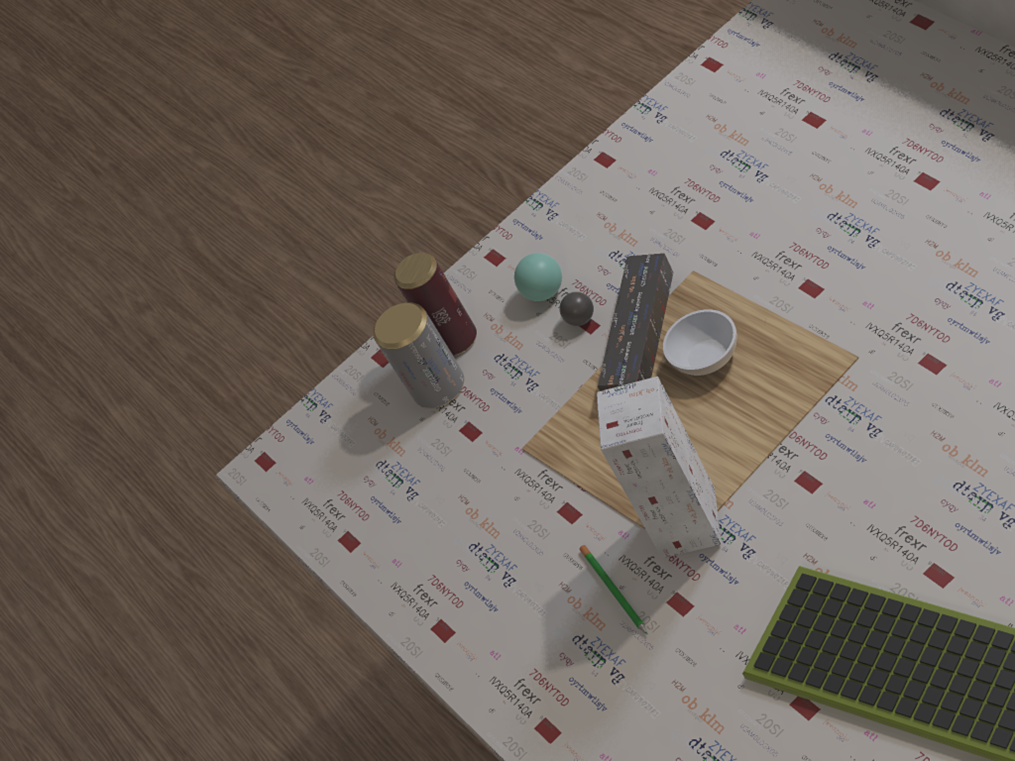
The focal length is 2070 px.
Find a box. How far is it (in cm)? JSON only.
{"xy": [658, 467], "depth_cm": 203.5}
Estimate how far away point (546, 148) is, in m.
3.690
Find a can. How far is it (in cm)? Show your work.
Position in the image: (418, 355)
Endpoints: (388, 308), (449, 401)
Span in pixels = sqrt((449 - 388)**2 + (401 - 308)**2) = 111 px
Physical span ~ 13.2 cm
Depth = focal length * physical span / span in pixels = 2070 * 13.2 / 111 = 246.2 cm
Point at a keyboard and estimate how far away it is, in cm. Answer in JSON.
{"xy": [892, 662], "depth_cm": 196.5}
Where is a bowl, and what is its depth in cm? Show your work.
Position in the image: (700, 342)
Endpoints: (668, 359), (734, 326)
Span in pixels = sqrt((734 - 668)**2 + (359 - 326)**2) = 74 px
Physical span ~ 8.2 cm
Depth = focal length * physical span / span in pixels = 2070 * 8.2 / 74 = 229.4 cm
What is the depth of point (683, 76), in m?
2.599
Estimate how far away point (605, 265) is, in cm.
244.8
